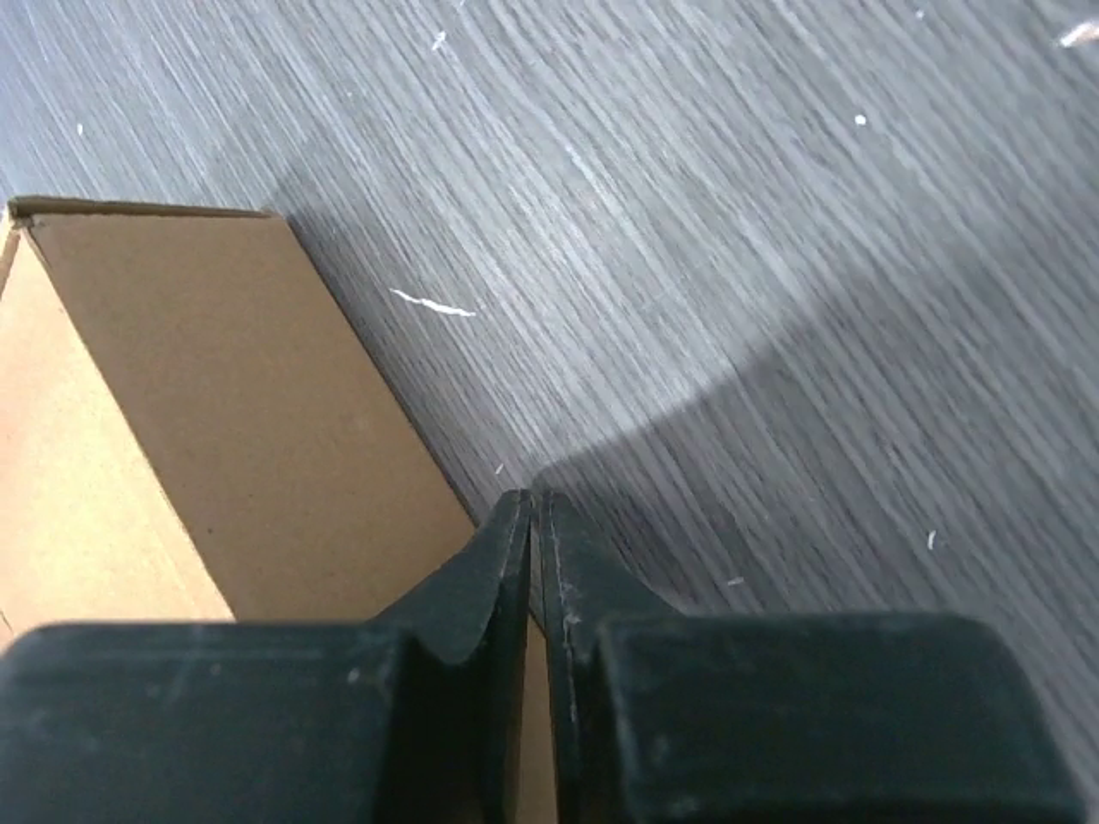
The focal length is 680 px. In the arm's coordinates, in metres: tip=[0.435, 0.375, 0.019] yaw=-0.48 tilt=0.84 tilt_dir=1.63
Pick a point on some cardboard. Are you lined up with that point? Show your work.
Cardboard: pixel (212, 459)
Going straight down, the gripper lands at: (541, 494)
Error right in the picture ≈ -0.045 m
Error up in the picture ≈ 0.014 m
Picture right, in the arm's axes = (cos(yaw), sin(yaw)) = (cos(-0.48), sin(-0.48)) = (0.887, -0.462)
Picture up, in the arm's axes = (-sin(yaw), cos(yaw)) = (0.462, 0.887)
Move = error right × picture right + error up × picture up = -0.045 × (0.887, -0.462) + 0.014 × (0.462, 0.887) = (-0.033, 0.033) m
Goal = tip + move = (0.435, 0.375) + (-0.033, 0.033) = (0.402, 0.408) m
Length of the move = √((-0.033)² + 0.033²) = 0.047 m
Lined up (within 0.02 m)? 0.047 ≥ 0.02, so no
